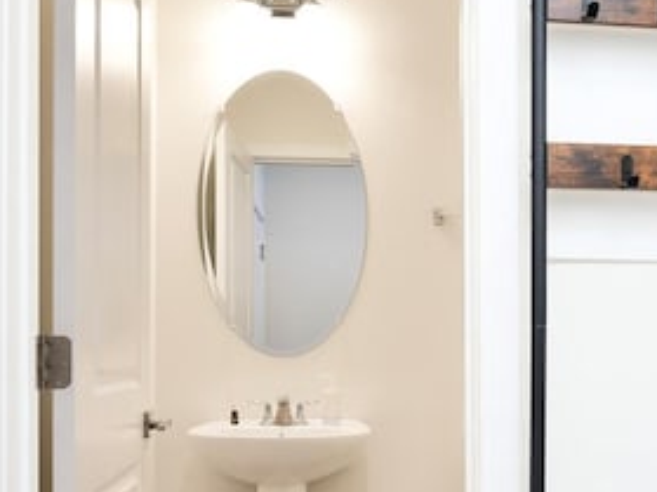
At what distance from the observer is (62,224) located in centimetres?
169

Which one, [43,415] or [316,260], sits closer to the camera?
[43,415]

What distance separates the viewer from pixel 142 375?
228cm

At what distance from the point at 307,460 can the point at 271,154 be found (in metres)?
1.10

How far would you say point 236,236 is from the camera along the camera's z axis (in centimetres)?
313

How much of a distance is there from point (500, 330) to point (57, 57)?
3.15ft

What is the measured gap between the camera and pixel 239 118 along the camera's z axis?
3172 mm

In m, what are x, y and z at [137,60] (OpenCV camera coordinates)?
(-0.46, -0.46, 2.34)

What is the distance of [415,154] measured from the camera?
3.16 metres

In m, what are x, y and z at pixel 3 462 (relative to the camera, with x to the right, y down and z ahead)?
(-0.47, 0.32, 1.35)

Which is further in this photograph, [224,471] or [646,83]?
[224,471]

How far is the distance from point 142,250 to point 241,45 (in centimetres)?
110

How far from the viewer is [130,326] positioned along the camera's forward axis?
213 cm

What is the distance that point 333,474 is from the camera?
2960 mm

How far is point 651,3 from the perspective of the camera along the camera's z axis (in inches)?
54.3

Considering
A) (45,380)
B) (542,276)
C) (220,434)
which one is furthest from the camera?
(220,434)

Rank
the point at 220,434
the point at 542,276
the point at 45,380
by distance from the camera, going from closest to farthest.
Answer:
the point at 542,276 < the point at 45,380 < the point at 220,434

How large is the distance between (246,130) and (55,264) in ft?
5.12

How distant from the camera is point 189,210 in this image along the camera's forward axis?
10.2 ft

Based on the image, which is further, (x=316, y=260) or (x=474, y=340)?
(x=316, y=260)

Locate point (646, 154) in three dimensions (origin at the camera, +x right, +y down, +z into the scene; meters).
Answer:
(0.51, -0.15, 1.36)

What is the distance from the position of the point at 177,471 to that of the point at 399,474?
2.48 ft

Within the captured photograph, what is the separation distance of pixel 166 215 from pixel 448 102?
1057 mm
